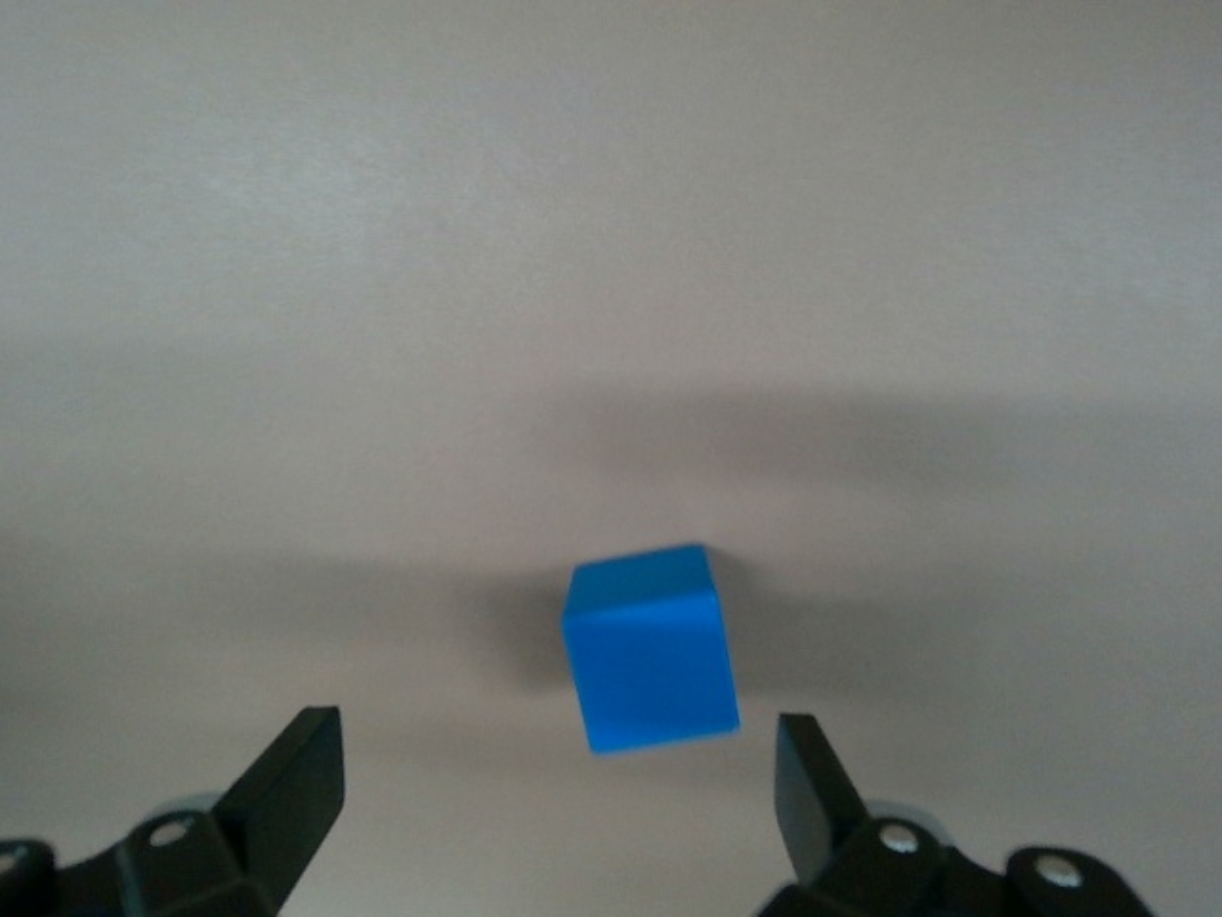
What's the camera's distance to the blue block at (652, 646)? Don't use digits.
Twenty-three centimetres

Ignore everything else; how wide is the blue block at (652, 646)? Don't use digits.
Five centimetres

